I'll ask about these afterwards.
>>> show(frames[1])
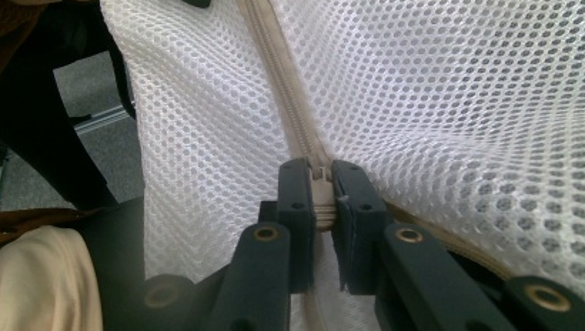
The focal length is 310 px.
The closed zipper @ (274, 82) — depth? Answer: 117 mm
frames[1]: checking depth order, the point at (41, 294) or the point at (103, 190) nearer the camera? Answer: The point at (41, 294)
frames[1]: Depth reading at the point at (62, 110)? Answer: 369 mm
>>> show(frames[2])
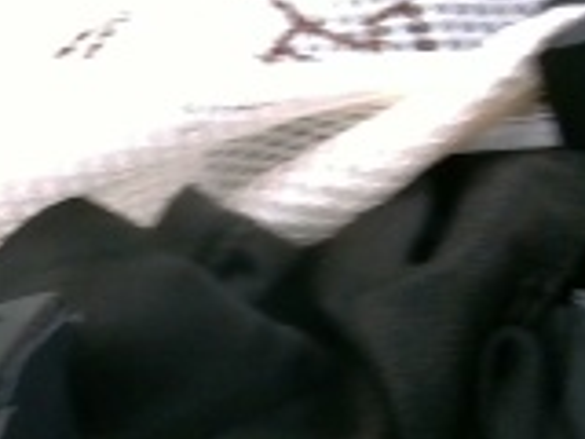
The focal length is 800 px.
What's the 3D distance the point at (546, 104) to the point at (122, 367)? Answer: 89 mm
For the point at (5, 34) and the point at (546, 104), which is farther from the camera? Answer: The point at (5, 34)
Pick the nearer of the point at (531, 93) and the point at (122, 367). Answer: The point at (122, 367)
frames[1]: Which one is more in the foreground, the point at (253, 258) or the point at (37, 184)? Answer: The point at (253, 258)
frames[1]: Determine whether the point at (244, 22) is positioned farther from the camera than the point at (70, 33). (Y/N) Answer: N
